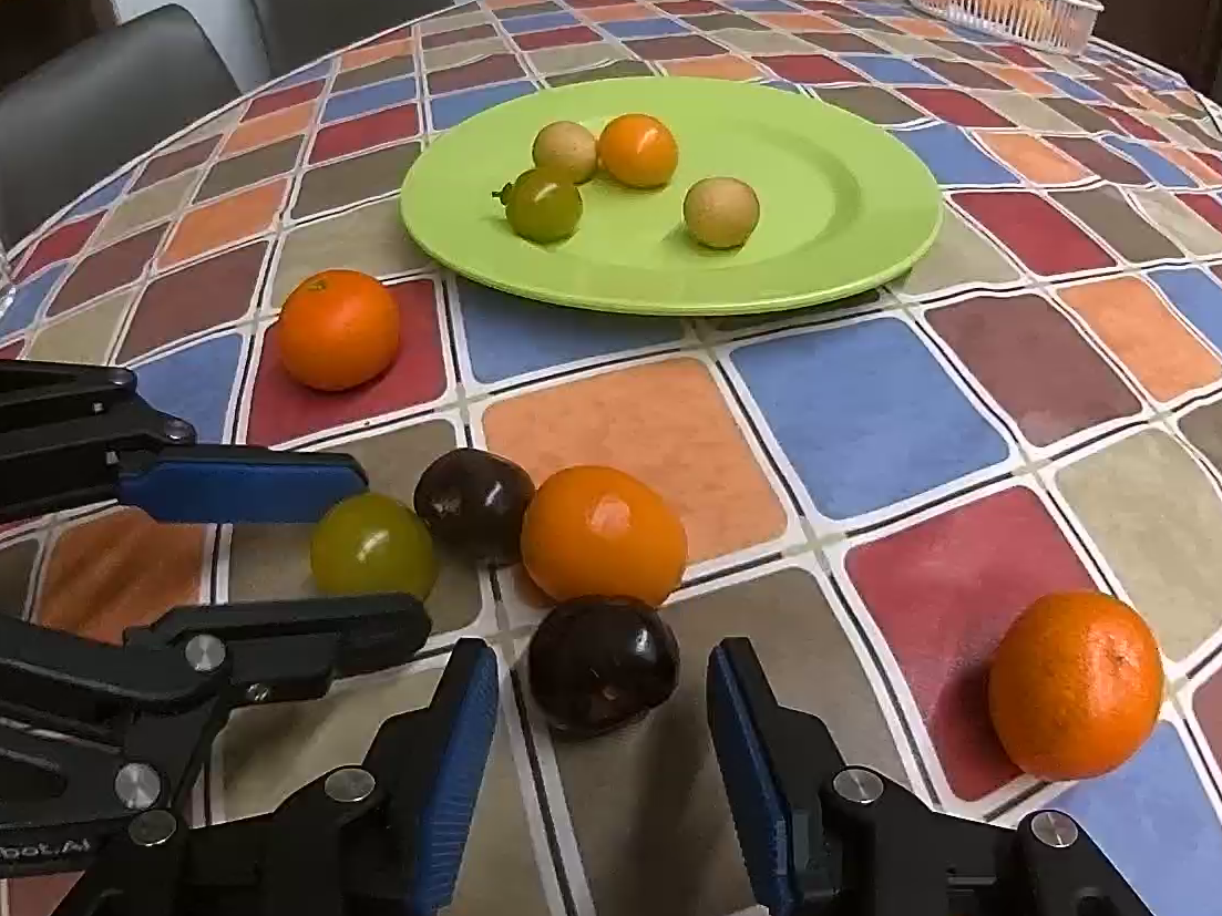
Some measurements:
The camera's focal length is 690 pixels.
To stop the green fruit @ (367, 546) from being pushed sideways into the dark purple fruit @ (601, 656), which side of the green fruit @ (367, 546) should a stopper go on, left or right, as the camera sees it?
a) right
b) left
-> a
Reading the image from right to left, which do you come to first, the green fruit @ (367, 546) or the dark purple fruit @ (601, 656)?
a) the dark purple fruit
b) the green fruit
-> a
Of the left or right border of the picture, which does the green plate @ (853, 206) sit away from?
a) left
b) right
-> a
